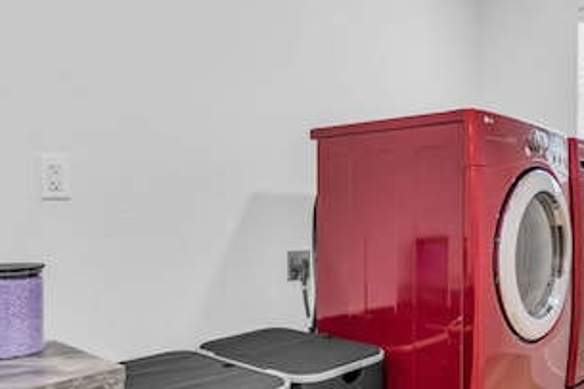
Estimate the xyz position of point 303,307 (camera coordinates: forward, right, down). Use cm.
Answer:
(223, 6, 46)

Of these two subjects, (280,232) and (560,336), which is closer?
(560,336)

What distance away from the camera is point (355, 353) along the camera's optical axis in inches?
64.6

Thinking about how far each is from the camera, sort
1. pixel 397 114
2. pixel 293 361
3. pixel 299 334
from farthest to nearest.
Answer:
pixel 397 114 > pixel 299 334 > pixel 293 361

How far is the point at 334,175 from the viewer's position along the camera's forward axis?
1926mm

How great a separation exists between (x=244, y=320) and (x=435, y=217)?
86cm

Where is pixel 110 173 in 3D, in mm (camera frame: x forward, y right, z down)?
(1774, -511, -55)

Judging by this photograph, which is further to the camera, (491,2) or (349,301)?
(491,2)

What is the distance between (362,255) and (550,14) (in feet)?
6.53

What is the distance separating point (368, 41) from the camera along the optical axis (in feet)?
8.48

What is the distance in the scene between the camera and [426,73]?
290cm

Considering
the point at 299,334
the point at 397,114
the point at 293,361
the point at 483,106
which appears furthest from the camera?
the point at 483,106

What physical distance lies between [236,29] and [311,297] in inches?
41.6

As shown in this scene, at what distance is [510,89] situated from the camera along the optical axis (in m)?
3.05

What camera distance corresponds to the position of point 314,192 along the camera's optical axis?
2301 mm

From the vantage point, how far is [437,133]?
61.3 inches

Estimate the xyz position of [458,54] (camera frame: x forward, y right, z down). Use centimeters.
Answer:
(312, 98, -82)

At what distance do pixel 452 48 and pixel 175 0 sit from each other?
1731mm

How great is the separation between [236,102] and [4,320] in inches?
40.1

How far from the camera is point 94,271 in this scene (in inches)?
67.9

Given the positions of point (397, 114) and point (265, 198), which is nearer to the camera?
point (265, 198)

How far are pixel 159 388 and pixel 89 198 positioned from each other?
61cm

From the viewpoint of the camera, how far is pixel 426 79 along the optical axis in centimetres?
290
